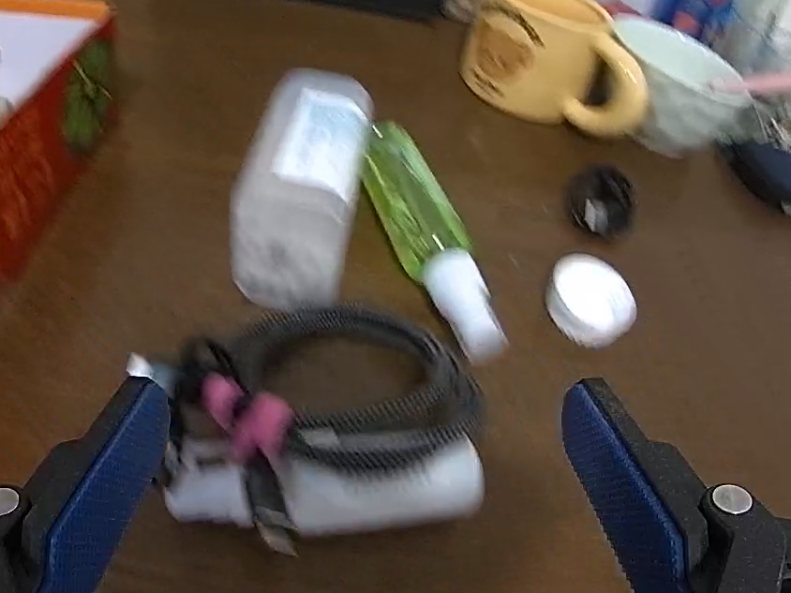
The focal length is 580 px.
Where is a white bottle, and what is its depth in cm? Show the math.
Position in the image: (293, 202)
Opposite edges: (239, 177), (357, 202)
Size in the image = sqrt((357 - 239)^2 + (202 - 177)^2) = 121 px
True size: about 4.2 cm
Depth = focal length * true size / size in the image = 580 * 4.2 / 121 = 20.1 cm
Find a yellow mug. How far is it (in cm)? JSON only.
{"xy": [539, 37], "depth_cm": 33.7}
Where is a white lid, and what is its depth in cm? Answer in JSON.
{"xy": [590, 300], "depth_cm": 24.1}
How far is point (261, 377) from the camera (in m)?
0.202
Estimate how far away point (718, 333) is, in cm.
26.0
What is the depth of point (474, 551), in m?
0.168
